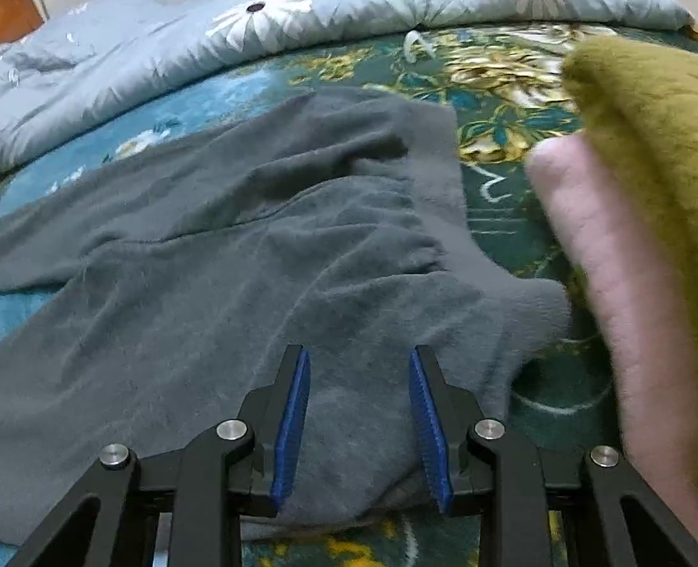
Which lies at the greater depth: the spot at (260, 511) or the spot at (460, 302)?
The spot at (460, 302).
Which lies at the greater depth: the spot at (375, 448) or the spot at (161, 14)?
The spot at (161, 14).
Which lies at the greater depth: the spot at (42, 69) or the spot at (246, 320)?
The spot at (42, 69).
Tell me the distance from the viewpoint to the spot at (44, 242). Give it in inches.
13.0 in.
